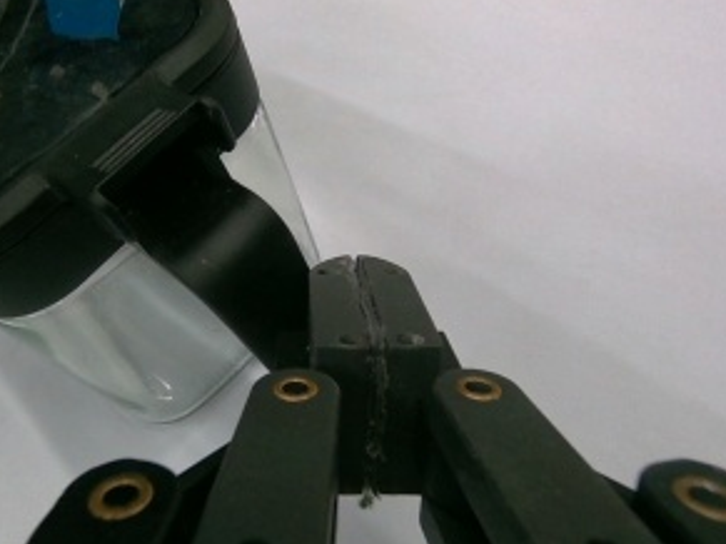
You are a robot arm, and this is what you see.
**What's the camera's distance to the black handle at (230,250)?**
8.7 centimeters

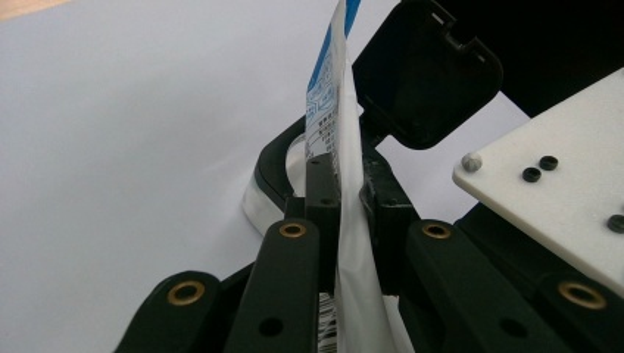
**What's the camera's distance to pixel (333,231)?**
8.3 centimeters

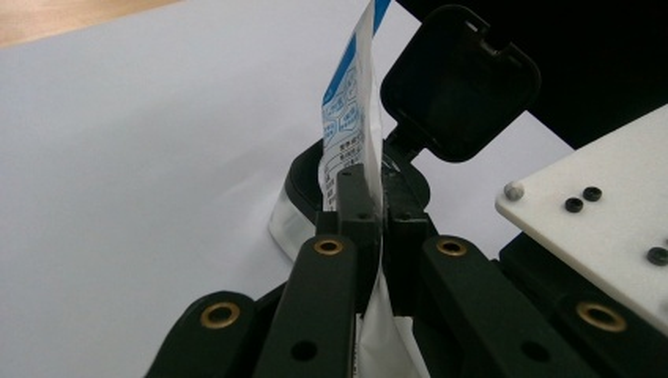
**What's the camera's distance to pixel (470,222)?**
32.2 centimeters

